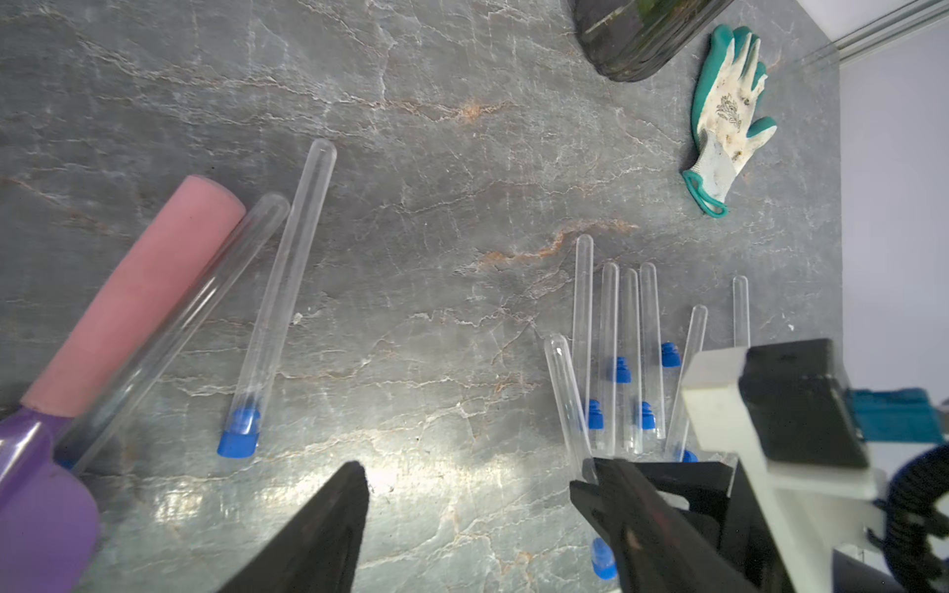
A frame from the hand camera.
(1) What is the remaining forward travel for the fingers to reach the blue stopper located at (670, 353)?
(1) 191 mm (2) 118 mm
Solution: 1
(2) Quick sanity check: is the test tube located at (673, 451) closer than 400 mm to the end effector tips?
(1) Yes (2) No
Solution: 1
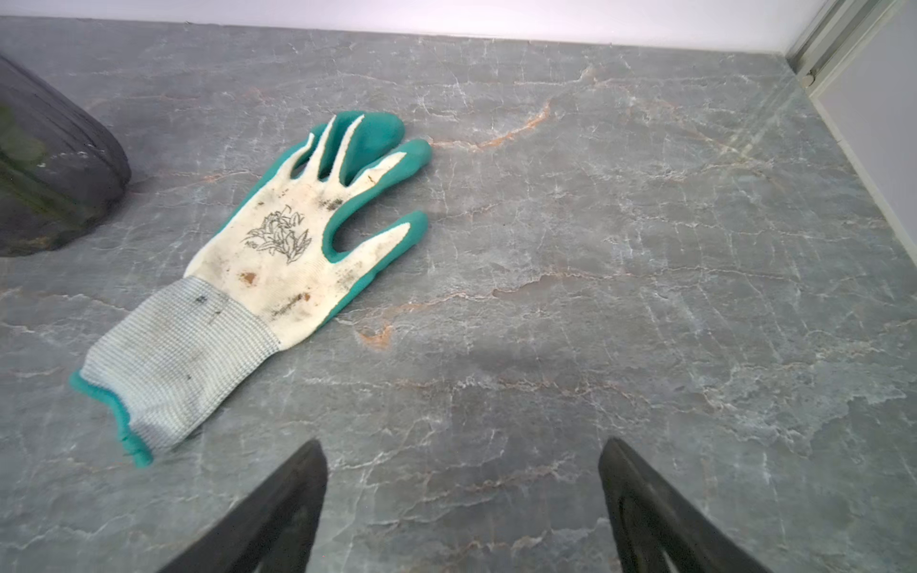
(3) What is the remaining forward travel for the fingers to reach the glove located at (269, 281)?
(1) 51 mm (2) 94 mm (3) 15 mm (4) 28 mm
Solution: 2
